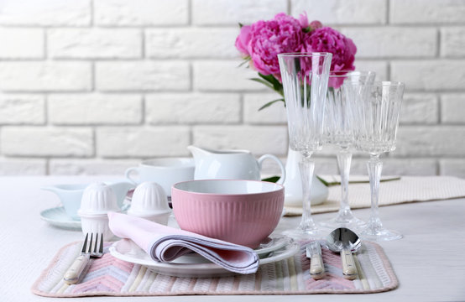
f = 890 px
1. I'd like the distance from the camera to the pink ceramic bowl at pixel 228,209. No need to be exact.
About 1090 millimeters from the camera.
2. camera to the white creamer pitcher at pixel 230,164 distance pls
No need to be exact.
Maybe 1429 millimeters.
3. The crystal champagne flute at pixel 305,118 is how far from the camera? No need to be exact.
Estimated at 1292 millimeters.
4. How much more remote from the camera is the point at 225,159 than the point at 227,220? No need to be exact.
It's 339 millimeters farther away.
5. Give the depth of the folded napkin at pixel 182,244 relative to the camera. No need to be exact.
It's about 1038 millimeters away.
6. Please tell me the depth of the woven placemat at pixel 238,284 as seen from the camera. No need to be exact.
Its depth is about 1025 millimeters.
7. In this picture, how far from the camera is the point at 279,46? No need to be exact.
Roughly 1463 millimeters from the viewpoint.
8. What is the distance between the camera and the point at 255,226? No need to be exact.
That's 1102 millimeters.
